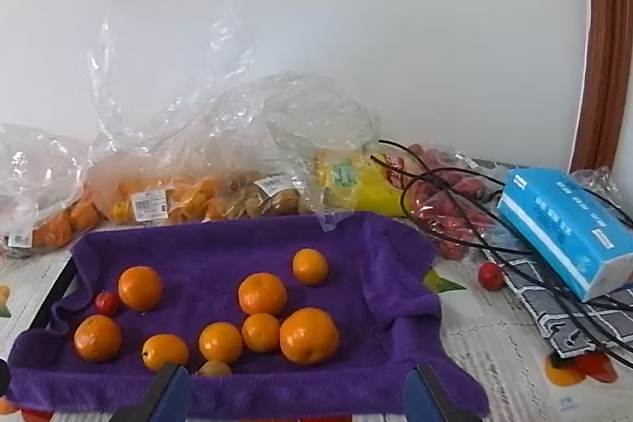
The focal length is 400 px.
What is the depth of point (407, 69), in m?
0.492
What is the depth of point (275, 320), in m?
0.316
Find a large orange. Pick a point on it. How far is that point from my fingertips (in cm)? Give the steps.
Where the fingertips would meet: at (300, 378), depth ≈ 12.9 cm
Large orange: at (309, 337), depth ≈ 28.8 cm
Forward = object depth - fingertip depth = 28.8 - 12.9 = 15.9 cm
Right of the fingertips ≈ 0.8 cm
Down from the fingertips ≈ 1.4 cm
Distance = sqrt(forward^2 + right^2 + down^2) = sqrt(15.9^2 + 0.8^2 + 1.4^2) = 16.0 cm
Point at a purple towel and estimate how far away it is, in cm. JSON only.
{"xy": [374, 293], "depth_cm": 34.5}
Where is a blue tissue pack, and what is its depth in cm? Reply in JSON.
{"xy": [574, 231], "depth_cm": 31.5}
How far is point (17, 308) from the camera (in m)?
0.383
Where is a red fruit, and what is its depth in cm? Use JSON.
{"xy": [490, 275], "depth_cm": 35.6}
